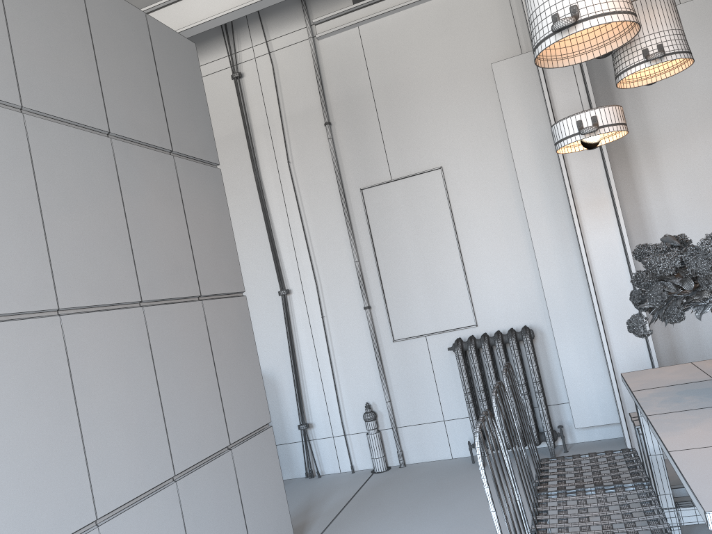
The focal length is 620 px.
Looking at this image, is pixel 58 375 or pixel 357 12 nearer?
pixel 58 375

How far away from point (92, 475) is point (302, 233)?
3.31m

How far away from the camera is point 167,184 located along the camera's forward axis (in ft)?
10.8

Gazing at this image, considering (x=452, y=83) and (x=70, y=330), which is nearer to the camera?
(x=70, y=330)

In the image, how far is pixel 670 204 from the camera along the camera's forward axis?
440cm

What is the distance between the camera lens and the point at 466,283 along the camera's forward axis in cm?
500

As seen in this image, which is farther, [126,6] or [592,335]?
[592,335]

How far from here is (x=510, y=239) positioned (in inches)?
193

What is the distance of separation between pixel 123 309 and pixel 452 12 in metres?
3.70

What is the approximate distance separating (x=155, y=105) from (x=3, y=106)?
1045 mm

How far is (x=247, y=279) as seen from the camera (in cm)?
562

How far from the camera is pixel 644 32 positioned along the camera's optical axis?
8.60ft

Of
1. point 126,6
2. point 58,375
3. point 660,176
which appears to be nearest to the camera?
point 58,375

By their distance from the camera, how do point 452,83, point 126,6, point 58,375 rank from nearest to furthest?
point 58,375
point 126,6
point 452,83

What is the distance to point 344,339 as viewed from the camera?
5.33 m

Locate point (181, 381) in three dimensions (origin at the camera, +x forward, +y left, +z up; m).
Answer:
(3.04, 0.86, -0.56)

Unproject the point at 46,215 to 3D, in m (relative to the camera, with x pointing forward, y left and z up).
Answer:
(2.45, 1.23, 0.20)

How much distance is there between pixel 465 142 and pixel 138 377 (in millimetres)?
3292

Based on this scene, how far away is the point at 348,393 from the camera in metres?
5.32

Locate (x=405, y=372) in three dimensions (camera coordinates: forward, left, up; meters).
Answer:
(5.17, -0.42, -0.88)

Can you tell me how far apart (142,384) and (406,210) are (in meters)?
2.93

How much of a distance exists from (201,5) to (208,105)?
37.5 inches

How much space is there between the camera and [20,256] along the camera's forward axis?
2.28 metres
